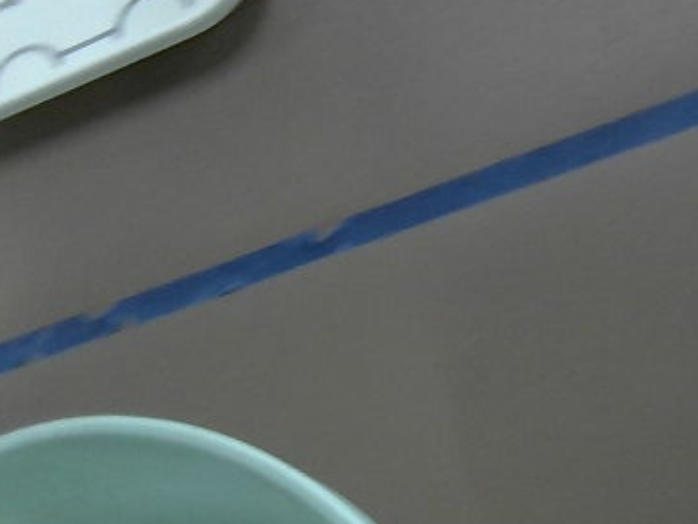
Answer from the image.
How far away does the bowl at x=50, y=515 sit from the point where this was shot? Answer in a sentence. Along the camera's viewing axis, the bowl at x=50, y=515 is 19.2 cm out.
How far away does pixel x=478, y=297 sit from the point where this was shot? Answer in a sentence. Along the camera's viewing axis, pixel x=478, y=297 is 25.8 cm out.
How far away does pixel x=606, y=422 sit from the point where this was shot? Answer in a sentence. Along the camera's viewing axis, pixel x=606, y=422 is 24.0 cm out.
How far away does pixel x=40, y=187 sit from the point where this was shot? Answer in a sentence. Along the camera's viewing axis, pixel x=40, y=187 is 31.2 cm out.
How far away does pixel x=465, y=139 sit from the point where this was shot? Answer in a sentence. Along the camera's viewing axis, pixel x=465, y=139 is 26.7 cm out.
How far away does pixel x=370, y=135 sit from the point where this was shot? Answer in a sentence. Along the camera's viewing axis, pixel x=370, y=135 is 27.7 cm out.
